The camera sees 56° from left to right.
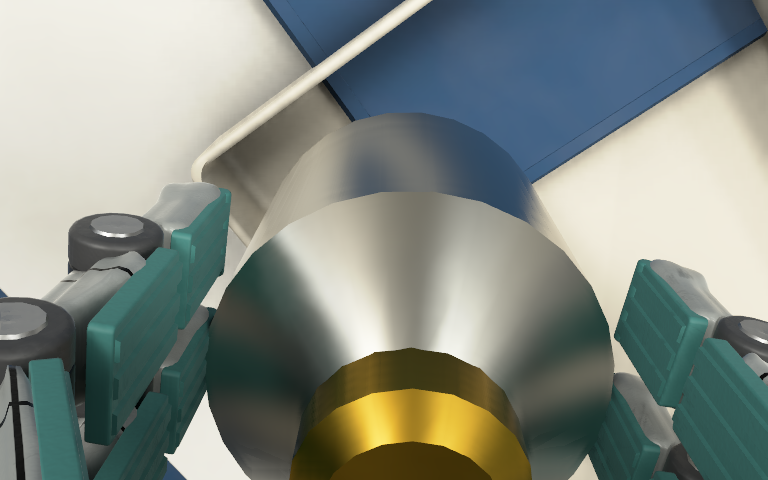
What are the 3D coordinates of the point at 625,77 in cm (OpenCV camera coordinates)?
(8.8, -5.9, 26.4)

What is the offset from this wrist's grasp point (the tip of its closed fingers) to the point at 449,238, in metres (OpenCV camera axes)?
(0.005, -0.023, -0.011)

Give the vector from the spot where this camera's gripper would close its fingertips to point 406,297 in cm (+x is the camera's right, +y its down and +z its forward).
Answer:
(-0.3, -1.3, -1.5)

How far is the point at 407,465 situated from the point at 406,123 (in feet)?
0.355

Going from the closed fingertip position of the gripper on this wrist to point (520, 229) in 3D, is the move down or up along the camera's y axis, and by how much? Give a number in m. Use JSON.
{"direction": "up", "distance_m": 0.025}

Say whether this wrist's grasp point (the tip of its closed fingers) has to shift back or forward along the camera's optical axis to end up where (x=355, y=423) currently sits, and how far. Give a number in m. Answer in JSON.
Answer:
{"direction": "back", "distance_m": 0.031}

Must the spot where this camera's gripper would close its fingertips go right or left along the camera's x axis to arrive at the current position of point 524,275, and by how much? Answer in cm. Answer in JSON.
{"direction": "right", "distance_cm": 2.0}

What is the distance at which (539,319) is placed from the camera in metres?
0.139

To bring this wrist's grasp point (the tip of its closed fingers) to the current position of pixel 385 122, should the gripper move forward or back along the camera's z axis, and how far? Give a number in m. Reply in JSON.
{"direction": "forward", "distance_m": 0.053}

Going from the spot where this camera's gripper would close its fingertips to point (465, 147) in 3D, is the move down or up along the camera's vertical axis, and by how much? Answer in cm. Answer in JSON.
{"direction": "up", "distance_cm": 4.7}

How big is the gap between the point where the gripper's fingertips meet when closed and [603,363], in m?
0.039

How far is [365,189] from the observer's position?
14.5 cm

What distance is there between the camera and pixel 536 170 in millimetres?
277

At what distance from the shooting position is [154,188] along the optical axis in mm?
296

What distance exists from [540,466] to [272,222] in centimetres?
7.6

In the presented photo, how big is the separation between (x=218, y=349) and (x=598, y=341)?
0.078 m

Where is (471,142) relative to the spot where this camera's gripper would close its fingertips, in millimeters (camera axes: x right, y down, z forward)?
(16, -49, 45)

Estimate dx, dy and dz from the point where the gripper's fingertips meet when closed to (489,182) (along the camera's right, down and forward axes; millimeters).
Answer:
(16, -36, 11)

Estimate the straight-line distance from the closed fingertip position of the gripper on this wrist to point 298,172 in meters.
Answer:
0.068

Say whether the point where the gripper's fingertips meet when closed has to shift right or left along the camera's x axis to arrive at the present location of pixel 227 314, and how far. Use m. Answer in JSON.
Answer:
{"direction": "left", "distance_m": 0.039}
